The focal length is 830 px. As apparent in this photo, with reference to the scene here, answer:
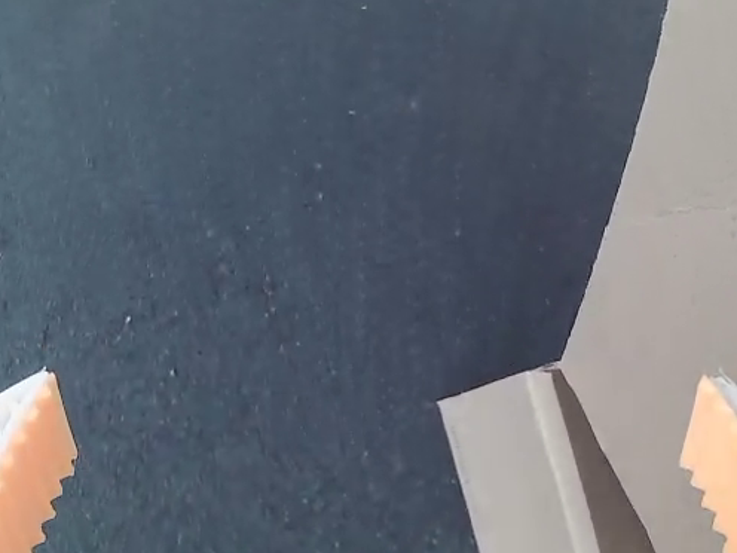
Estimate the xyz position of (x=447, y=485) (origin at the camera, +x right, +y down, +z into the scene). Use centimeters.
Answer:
(2.5, 6.7, 25.5)

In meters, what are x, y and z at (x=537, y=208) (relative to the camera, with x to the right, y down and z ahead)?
(0.059, -0.024, 0.283)

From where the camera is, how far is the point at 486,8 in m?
0.300

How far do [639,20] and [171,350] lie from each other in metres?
0.226

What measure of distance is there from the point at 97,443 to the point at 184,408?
31 mm

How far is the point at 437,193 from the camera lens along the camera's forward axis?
0.912 ft

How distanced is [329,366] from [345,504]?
44 mm

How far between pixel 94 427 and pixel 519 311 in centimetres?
14.5

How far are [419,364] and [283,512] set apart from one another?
0.212ft

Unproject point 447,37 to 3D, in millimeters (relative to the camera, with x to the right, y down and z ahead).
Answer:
(29, -89, 294)

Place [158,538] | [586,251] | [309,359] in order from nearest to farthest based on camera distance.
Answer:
1. [158,538]
2. [309,359]
3. [586,251]

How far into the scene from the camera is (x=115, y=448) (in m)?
0.241

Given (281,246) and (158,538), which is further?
(281,246)

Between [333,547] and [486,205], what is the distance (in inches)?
4.95

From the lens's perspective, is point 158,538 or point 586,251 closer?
point 158,538

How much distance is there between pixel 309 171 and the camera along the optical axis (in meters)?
0.273

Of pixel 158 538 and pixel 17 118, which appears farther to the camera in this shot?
pixel 17 118

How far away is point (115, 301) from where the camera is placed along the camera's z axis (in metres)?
0.252

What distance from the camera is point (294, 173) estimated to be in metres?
0.272

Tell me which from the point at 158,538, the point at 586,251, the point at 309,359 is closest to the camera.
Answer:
the point at 158,538

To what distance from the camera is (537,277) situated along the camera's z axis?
27.6 cm

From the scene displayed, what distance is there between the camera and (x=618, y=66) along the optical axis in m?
0.303

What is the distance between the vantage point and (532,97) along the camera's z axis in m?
0.293
